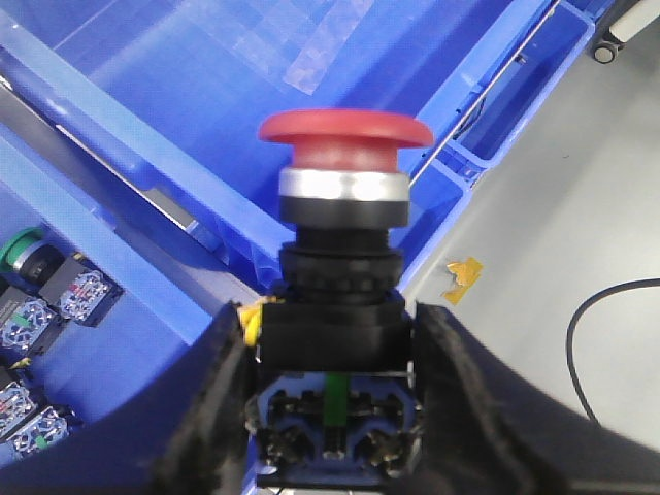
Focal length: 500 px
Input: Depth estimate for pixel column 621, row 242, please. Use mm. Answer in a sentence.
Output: In this image, the depth of pixel column 621, row 242 is roughly 1282 mm.
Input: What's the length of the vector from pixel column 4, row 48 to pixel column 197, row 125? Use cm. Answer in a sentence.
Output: distance from pixel column 4, row 48 to pixel column 197, row 125 is roughly 18 cm
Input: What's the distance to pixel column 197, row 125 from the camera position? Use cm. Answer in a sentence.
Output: Seen from the camera, pixel column 197, row 125 lies at a depth of 44 cm.
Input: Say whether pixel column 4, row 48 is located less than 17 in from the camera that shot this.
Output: Yes.
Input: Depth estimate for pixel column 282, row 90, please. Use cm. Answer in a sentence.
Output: The depth of pixel column 282, row 90 is 46 cm.
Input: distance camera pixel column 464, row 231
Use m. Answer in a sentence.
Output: From the viewpoint of this photo, pixel column 464, row 231 is 1.29 m away.
